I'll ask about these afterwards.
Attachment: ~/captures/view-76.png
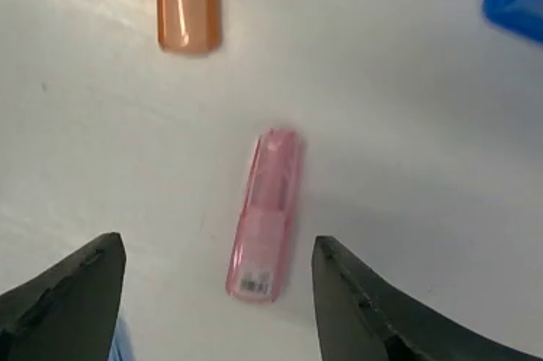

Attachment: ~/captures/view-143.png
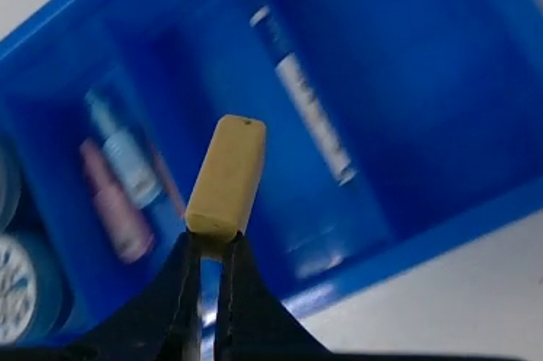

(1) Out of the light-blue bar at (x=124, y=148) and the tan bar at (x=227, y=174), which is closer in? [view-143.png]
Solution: tan bar
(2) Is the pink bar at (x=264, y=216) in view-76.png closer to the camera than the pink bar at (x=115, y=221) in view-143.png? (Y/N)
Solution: Y.
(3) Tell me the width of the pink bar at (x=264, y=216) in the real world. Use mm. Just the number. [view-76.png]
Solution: 27
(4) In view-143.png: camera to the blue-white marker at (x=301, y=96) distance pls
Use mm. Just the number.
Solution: 311
